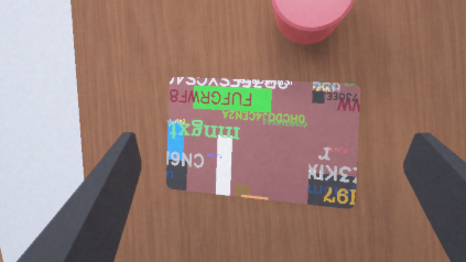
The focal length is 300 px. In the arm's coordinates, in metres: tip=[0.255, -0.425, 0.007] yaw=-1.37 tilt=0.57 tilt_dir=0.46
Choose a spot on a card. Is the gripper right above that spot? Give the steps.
Card: at (264, 139)
Where the gripper would land: (276, 127)
Error right in the picture ≈ -0.005 m
Error up in the picture ≈ -0.006 m
Picture right, in the arm's axes = (cos(yaw), sin(yaw)) = (cos(-1.37), sin(-1.37)) = (0.199, -0.980)
Picture up, in the arm's axes = (-sin(yaw), cos(yaw)) = (0.980, 0.199)
Move = error right × picture right + error up × picture up = -0.005 × (0.199, -0.980) + (-0.006) × (0.980, 0.199) = (-0.007, 0.004) m
Goal = tip + move = (0.255, -0.425) + (-0.007, 0.004) = (0.248, -0.421) m
Length of the move = √((-0.007)² + 0.004²) = 0.008 m
Lined up (within 0.02 m)? 0.008 < 0.02, so yes
